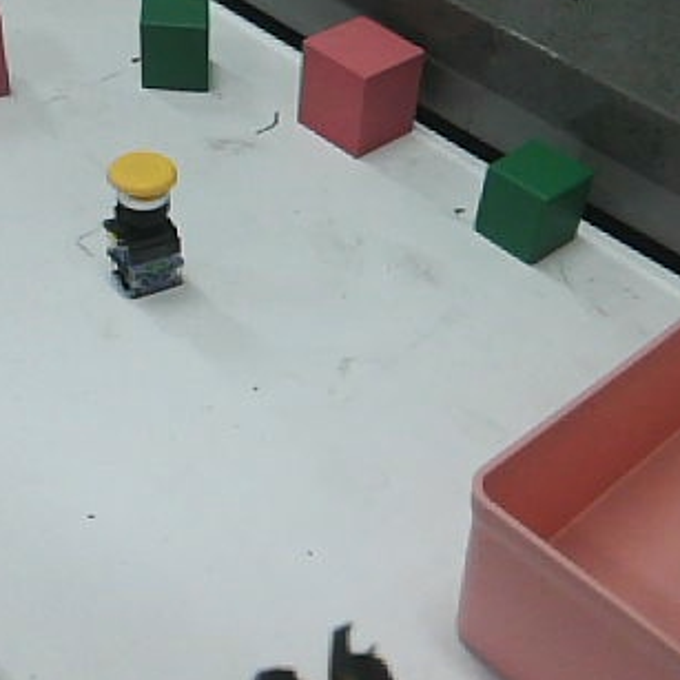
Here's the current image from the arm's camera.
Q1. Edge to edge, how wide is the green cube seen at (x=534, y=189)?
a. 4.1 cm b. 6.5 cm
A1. b. 6.5 cm

